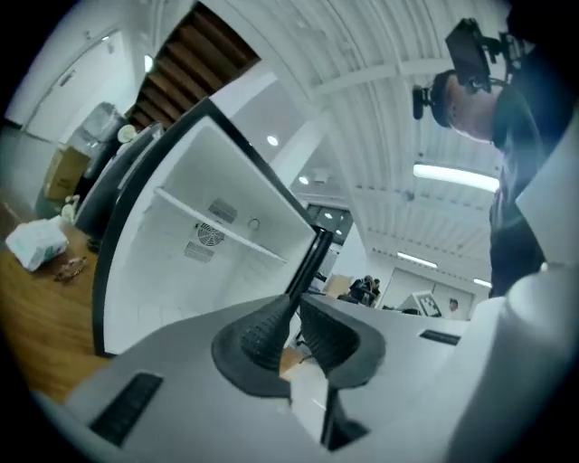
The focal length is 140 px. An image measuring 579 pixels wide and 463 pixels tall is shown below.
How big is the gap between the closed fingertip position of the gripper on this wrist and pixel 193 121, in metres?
0.239

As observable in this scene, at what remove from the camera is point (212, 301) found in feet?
1.437

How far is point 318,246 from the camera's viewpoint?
1.336 ft

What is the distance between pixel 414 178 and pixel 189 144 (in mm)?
2642

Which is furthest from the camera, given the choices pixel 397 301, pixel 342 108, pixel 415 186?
pixel 397 301

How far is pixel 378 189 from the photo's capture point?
7.781 ft

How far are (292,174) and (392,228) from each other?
10.819ft

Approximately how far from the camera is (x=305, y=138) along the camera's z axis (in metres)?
1.353

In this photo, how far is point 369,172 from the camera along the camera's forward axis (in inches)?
84.08

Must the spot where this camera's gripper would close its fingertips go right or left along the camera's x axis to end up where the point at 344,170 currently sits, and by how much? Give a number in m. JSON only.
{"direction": "right", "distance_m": 0.867}

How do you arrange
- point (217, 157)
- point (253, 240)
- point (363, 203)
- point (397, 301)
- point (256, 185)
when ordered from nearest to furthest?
point (217, 157) < point (256, 185) < point (253, 240) < point (363, 203) < point (397, 301)

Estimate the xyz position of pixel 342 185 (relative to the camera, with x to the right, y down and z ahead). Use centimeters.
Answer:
(97.3, -86.3, 247.1)

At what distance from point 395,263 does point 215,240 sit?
646.8cm

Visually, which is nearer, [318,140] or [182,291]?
[182,291]

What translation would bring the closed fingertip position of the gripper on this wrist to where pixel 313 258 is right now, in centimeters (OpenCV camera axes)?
(5.7, 2.9, 29.1)

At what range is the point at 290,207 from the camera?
1.013ft

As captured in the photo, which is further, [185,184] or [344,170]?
[344,170]

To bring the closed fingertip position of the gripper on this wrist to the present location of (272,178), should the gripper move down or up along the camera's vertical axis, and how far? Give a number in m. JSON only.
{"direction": "up", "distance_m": 0.152}

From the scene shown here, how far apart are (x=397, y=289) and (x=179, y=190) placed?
22.287 feet

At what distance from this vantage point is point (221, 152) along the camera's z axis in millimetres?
201

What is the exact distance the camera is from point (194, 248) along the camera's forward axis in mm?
356

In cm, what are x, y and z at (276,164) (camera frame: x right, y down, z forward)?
(-15.8, -68.3, 131.5)

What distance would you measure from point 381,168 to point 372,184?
48.7 centimetres

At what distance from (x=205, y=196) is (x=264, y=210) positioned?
7.57 inches

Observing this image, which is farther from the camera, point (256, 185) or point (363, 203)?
point (363, 203)

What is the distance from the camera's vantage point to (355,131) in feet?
5.220

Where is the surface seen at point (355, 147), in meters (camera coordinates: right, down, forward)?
(1.009, -1.305, 1.845)
